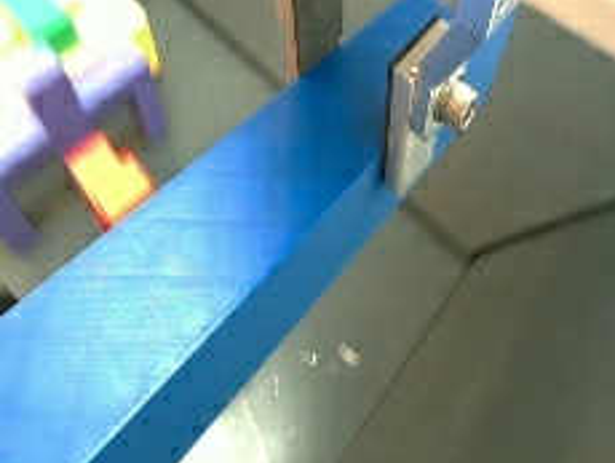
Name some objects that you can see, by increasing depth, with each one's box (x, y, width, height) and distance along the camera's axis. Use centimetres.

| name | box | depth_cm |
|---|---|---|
| orange red block | [64, 131, 91, 99] | 26.8 |
| purple plastic block | [0, 48, 166, 204] | 32.9 |

